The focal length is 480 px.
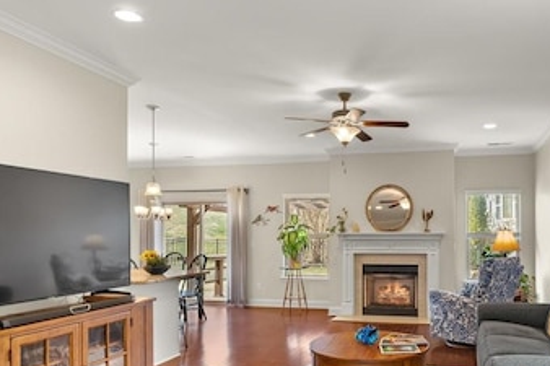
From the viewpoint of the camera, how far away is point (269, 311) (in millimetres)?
8043

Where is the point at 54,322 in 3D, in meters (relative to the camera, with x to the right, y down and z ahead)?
(-1.27, 0.84, 3.02)

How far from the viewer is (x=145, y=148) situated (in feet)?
26.8

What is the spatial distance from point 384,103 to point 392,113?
40 cm

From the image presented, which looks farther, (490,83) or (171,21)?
(490,83)

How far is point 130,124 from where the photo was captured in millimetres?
6431

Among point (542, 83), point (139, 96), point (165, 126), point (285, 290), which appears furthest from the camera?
point (285, 290)

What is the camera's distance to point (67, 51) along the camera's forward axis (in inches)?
154

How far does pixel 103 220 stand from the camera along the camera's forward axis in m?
3.64

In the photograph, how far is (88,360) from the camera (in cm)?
327

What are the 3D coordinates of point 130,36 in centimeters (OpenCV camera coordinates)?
(-95, -99, 369)

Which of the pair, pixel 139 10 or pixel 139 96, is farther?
pixel 139 96

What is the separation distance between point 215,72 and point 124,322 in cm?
216

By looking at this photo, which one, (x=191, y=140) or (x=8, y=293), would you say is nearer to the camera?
(x=8, y=293)

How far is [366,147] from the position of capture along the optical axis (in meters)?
7.37

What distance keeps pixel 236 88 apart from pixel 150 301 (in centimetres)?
211

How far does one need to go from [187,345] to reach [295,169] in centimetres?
395

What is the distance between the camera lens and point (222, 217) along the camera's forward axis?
9590mm

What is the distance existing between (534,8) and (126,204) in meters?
3.15

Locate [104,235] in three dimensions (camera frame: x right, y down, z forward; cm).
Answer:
(-117, 39, 365)

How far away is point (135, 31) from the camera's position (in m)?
3.60

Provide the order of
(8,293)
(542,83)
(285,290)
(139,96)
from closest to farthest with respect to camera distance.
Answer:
(8,293), (542,83), (139,96), (285,290)

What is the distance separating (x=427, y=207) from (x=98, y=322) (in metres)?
5.19
